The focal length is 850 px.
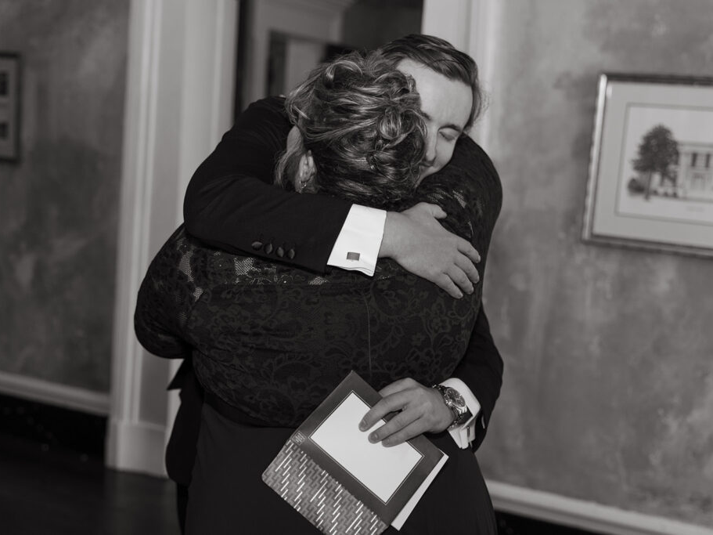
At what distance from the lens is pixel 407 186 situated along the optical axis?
133cm

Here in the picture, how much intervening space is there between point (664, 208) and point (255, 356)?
222 cm

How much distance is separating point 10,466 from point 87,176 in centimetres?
150

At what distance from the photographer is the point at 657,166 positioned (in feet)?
10.1

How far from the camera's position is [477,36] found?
328 centimetres

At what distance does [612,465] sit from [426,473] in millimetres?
2148

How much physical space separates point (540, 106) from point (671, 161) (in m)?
0.54

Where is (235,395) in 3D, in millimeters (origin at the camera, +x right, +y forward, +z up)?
(-190, 1334, -202)

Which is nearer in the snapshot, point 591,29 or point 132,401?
point 591,29

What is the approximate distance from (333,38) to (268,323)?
4.02 m

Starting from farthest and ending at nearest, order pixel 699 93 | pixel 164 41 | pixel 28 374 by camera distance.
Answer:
pixel 28 374 → pixel 164 41 → pixel 699 93

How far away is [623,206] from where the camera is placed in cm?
314

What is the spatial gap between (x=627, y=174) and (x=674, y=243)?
11.9 inches

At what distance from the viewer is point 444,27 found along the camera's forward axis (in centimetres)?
336

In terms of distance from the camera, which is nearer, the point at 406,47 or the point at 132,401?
the point at 406,47

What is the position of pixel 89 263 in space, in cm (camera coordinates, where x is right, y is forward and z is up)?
(-139, 444, 2)

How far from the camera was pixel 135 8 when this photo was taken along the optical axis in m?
4.00

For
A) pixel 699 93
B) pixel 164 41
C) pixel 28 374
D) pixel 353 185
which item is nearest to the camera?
pixel 353 185

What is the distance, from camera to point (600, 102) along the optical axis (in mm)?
3123

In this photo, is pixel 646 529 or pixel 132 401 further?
pixel 132 401

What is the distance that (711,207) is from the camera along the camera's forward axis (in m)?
3.00

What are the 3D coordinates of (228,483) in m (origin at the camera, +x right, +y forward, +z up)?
(-0.21, 1.37, -0.35)

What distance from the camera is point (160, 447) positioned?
4.22m
